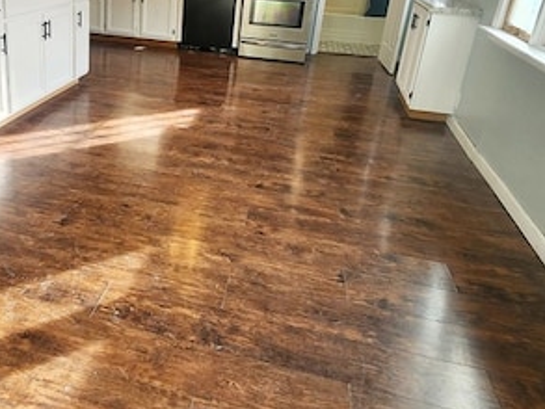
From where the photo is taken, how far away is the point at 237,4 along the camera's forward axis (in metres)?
5.01

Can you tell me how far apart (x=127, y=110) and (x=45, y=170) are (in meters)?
1.10

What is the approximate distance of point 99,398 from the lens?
4.63 feet

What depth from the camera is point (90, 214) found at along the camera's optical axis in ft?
7.12

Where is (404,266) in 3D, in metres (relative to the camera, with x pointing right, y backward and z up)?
(0.51, -2.27, -0.23)

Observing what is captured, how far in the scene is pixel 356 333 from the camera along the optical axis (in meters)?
1.87

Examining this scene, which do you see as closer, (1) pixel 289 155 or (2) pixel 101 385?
(2) pixel 101 385

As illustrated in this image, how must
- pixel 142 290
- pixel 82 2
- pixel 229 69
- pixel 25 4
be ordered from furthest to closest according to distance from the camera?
pixel 229 69, pixel 82 2, pixel 25 4, pixel 142 290

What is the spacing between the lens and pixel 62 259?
6.13ft

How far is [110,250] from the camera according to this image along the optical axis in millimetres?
1978

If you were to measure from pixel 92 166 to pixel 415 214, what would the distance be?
175 centimetres

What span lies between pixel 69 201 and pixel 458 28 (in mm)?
3031

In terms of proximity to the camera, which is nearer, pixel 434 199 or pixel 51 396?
pixel 51 396

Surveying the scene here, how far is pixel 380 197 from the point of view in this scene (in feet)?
9.11

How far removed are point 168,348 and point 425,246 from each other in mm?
1332

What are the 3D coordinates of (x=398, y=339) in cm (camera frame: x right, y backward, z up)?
(39, -189, -44)

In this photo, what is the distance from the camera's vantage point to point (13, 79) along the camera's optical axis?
270 centimetres

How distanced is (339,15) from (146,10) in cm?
284

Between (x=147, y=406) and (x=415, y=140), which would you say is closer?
(x=147, y=406)

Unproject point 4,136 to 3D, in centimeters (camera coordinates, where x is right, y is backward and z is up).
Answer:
(-176, -274, 42)

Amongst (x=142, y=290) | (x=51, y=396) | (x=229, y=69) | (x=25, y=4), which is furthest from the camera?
(x=229, y=69)

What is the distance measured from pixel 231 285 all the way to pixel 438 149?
214cm

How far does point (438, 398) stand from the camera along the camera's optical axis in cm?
170
